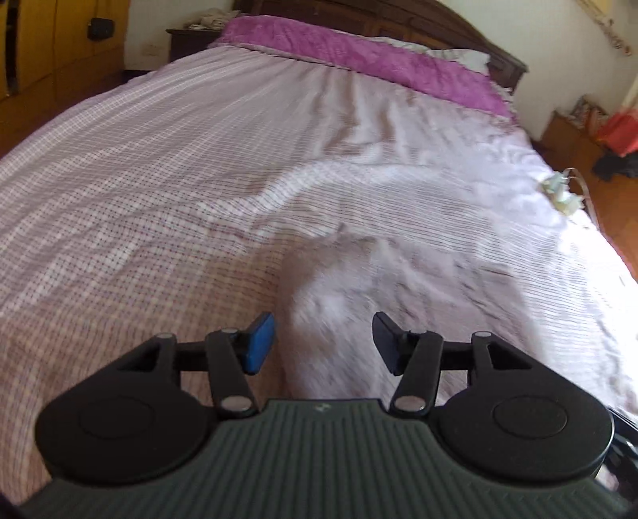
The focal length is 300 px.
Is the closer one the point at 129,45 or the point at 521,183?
the point at 521,183

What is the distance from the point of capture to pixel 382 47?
1.279 metres

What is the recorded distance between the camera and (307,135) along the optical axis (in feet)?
1.647

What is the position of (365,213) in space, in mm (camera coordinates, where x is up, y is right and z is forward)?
(38, 51, 354)

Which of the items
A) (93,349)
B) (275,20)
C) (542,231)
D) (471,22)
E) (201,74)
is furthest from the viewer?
(471,22)

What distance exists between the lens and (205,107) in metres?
0.504

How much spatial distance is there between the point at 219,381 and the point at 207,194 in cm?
26.8

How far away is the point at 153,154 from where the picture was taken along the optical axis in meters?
0.340

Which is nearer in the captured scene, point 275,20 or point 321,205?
point 321,205

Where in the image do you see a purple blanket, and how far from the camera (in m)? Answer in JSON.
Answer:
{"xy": [359, 52], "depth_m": 1.187}

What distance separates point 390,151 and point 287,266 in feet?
1.228

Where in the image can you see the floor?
(621, 209)

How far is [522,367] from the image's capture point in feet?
0.227

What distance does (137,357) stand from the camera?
7.5 centimetres

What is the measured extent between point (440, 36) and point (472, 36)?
0.821ft

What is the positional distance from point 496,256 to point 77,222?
51.5cm

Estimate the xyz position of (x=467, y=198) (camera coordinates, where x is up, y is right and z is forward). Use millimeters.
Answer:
(82, 251, 469)

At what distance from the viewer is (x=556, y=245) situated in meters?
0.463

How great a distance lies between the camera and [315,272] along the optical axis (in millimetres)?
221

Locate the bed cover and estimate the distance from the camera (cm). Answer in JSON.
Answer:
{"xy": [160, 180], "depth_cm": 30.3}
